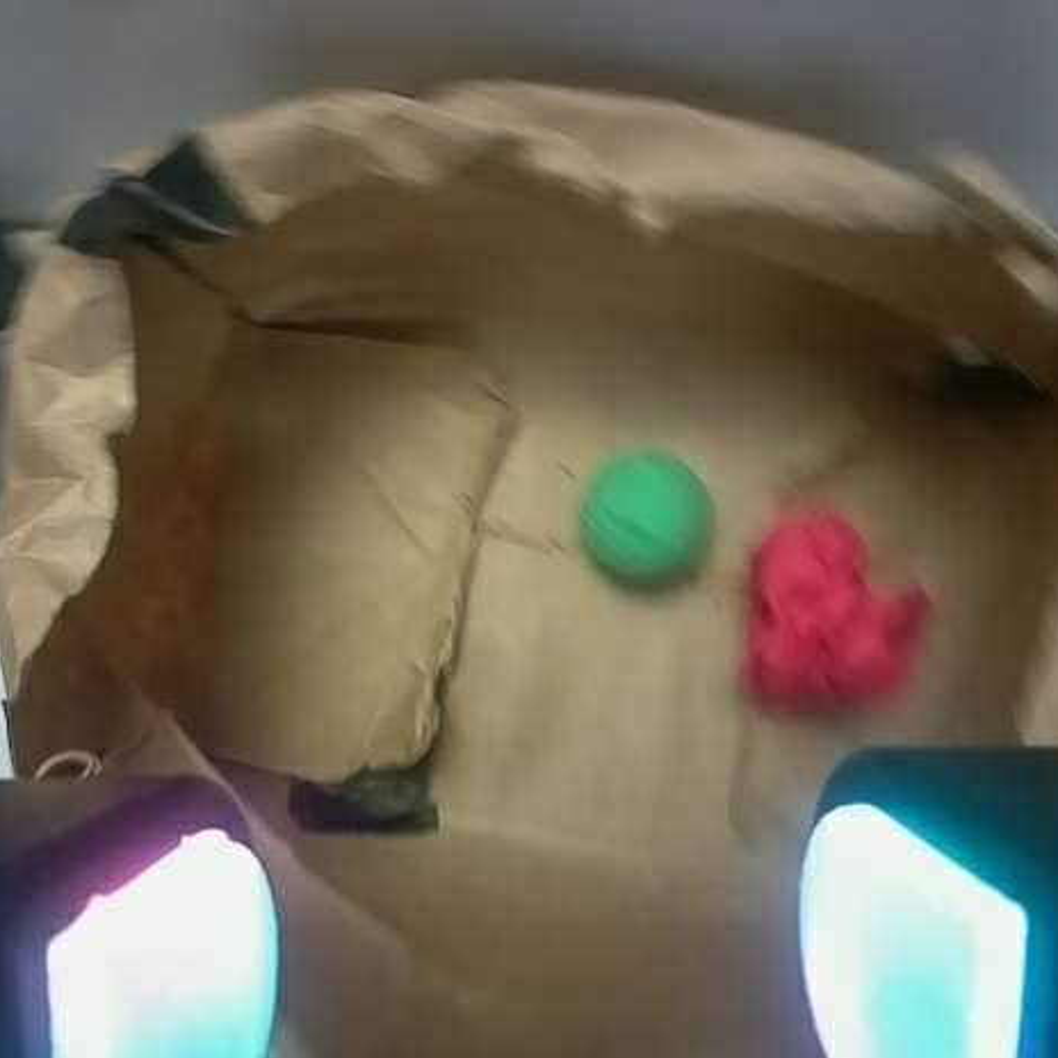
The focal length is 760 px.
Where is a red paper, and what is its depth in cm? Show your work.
Pixel: (828, 612)
Endpoints: (829, 712), (846, 521)
Size in pixels = sqrt((846 - 829)^2 + (712 - 521)^2) = 192 px
Physical size ≈ 5.4 cm
Depth = focal length * physical size / size in pixels = 760 * 5.4 / 192 = 21.4 cm
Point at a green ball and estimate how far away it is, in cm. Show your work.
Pixel: (646, 516)
Endpoints: (580, 522), (712, 522)
Size in pixels = 712 - 580 = 132 px
Physical size ≈ 4.2 cm
Depth = focal length * physical size / size in pixels = 760 * 4.2 / 132 = 24.2 cm
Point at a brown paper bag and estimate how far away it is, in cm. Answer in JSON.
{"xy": [272, 525], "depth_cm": 27.1}
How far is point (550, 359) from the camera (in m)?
0.27
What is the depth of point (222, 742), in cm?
26.1
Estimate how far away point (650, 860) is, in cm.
24.7
